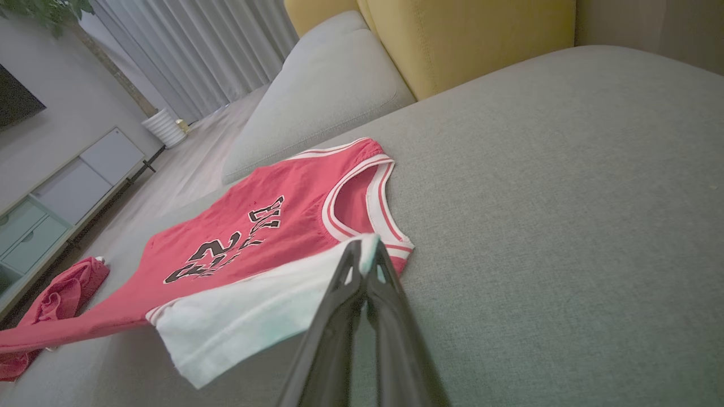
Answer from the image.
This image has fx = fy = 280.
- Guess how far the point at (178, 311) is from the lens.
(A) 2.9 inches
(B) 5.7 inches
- (B)
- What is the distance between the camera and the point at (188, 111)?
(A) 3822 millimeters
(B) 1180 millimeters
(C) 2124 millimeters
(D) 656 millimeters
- (A)
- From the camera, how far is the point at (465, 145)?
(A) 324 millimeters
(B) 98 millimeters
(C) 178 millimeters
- (A)
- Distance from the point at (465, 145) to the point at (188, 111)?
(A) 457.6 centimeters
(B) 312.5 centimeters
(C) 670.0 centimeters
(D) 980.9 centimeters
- (A)
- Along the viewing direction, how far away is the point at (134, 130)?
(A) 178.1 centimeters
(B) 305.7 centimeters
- (B)
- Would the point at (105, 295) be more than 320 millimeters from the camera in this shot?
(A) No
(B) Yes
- (B)
